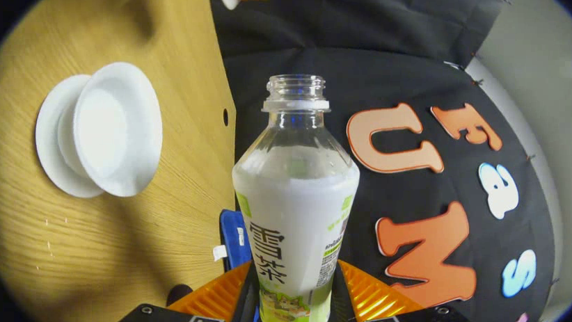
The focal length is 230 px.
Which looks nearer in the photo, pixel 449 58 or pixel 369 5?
pixel 369 5

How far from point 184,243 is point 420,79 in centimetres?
106.8

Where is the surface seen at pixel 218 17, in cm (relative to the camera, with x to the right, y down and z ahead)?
(-26.5, -63.1, 67.7)

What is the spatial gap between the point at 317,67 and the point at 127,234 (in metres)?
0.856

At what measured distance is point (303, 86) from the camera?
8.9 centimetres

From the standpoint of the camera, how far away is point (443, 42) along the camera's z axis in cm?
85.3

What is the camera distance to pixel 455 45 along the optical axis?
87.2 cm

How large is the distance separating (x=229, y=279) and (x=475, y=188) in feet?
2.609

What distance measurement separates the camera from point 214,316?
0.076 meters

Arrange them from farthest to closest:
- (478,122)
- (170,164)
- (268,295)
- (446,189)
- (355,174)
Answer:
(478,122) → (446,189) → (170,164) → (268,295) → (355,174)

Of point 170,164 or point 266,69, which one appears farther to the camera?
point 266,69

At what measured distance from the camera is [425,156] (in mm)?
620

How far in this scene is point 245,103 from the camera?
0.736 meters

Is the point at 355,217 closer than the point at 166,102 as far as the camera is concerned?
No

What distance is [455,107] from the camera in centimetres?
74.9

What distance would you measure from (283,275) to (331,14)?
3.289 feet

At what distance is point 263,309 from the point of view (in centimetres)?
12.5

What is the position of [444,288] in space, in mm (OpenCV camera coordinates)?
(423, 388, 395)

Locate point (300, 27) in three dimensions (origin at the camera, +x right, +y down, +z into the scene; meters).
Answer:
(0.051, -0.606, 0.752)

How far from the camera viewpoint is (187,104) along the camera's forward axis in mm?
359

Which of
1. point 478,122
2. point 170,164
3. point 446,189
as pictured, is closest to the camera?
point 170,164

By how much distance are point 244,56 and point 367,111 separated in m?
0.511

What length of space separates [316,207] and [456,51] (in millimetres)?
1530
